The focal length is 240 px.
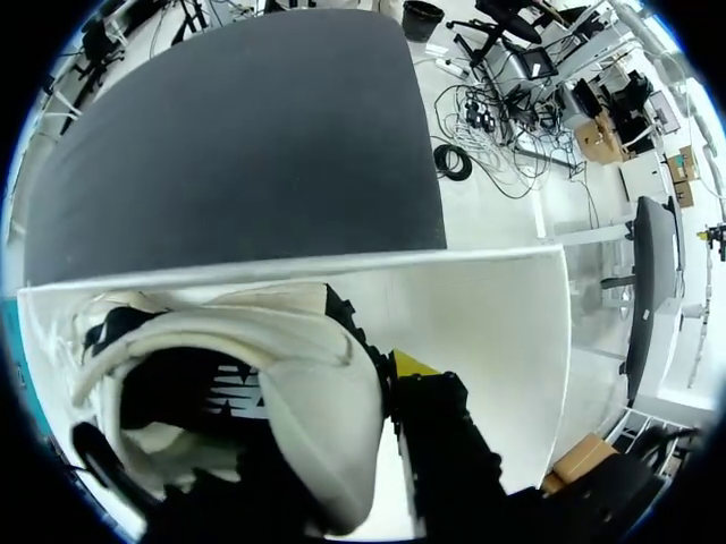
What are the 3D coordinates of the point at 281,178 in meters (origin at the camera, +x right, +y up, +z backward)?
(-0.072, 0.069, -0.174)

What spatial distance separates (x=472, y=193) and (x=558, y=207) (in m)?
0.72

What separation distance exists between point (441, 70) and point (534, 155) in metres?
0.77

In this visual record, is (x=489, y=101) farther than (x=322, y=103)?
Yes

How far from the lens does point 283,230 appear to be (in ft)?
0.57

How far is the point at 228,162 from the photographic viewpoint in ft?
0.55

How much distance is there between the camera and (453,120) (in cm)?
105.4

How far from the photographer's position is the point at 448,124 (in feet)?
3.44

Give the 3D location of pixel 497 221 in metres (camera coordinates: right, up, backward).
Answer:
(0.631, 0.214, -1.066)

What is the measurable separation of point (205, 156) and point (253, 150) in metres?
0.05

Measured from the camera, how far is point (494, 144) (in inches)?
42.52

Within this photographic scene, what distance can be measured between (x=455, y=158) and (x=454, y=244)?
1.429ft

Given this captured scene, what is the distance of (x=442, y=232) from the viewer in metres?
0.19

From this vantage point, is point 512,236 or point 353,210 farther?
point 512,236

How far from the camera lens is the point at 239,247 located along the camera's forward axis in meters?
0.17

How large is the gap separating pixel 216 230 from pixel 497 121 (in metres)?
1.50

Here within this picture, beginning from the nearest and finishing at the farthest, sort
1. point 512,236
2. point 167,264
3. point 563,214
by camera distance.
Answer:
1. point 167,264
2. point 512,236
3. point 563,214

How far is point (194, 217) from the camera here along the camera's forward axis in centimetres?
16.1

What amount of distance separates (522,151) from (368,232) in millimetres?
1380

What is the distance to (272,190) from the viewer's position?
0.17m

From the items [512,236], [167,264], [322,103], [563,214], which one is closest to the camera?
[167,264]

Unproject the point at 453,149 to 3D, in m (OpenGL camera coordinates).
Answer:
(0.406, 0.574, -1.041)

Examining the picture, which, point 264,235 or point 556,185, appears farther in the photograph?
point 556,185
